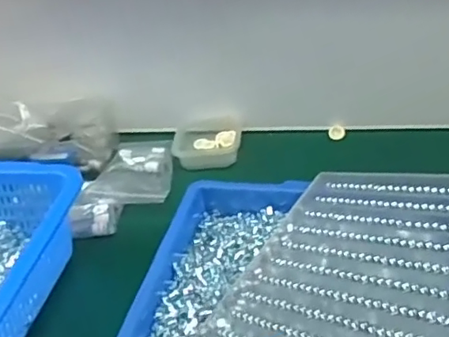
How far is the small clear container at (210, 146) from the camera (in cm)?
69.9
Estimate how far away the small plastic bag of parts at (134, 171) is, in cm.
67.9
